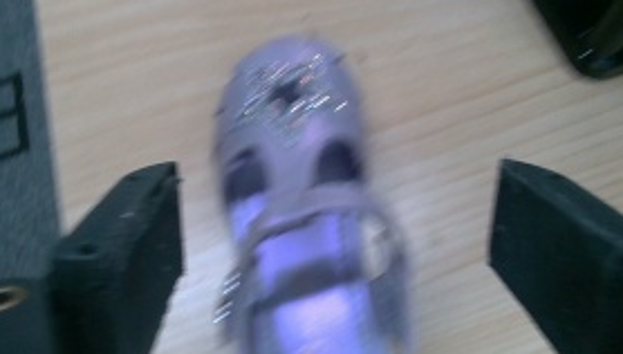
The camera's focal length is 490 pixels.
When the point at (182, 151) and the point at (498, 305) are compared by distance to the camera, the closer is the point at (498, 305).
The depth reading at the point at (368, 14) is twenty-seven centimetres.
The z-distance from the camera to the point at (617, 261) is seven centimetres.
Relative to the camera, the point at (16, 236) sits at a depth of ninety-three centimetres.
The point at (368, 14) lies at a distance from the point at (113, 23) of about fifteen centimetres.
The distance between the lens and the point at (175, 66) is twenty-six centimetres.
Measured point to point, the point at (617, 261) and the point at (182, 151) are twenty-one centimetres apart.
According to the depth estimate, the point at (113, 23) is twenty-eight centimetres from the camera.
